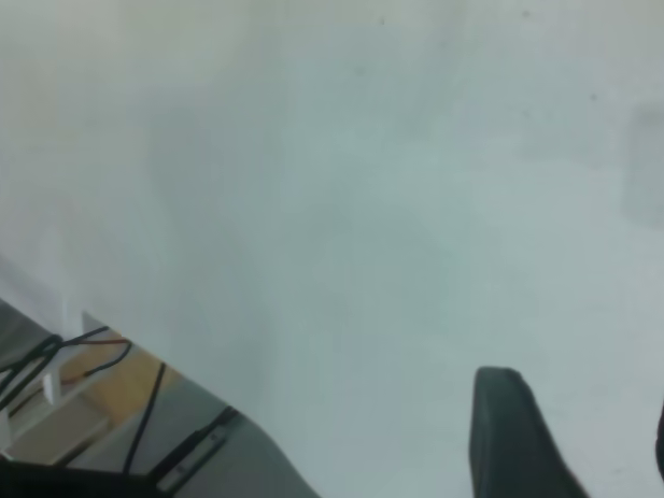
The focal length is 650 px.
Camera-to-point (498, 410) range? 10.5cm.
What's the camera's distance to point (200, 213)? 29.7cm.
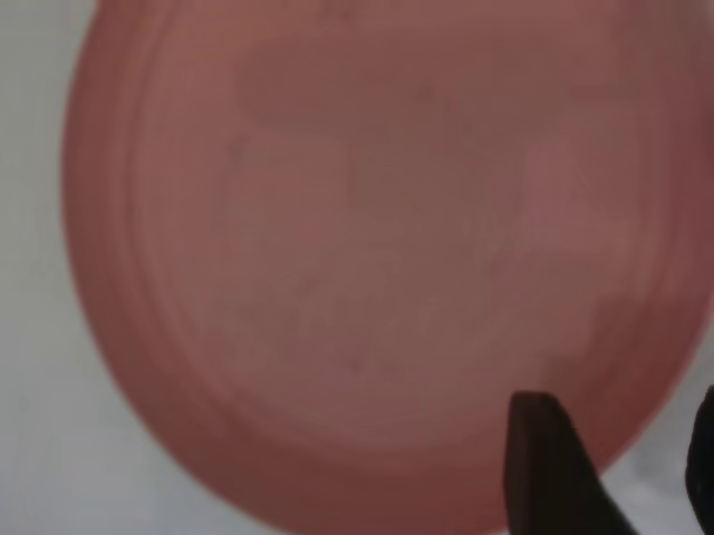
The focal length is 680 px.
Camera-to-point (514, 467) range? 11.5cm.
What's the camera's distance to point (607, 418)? 18.1cm.
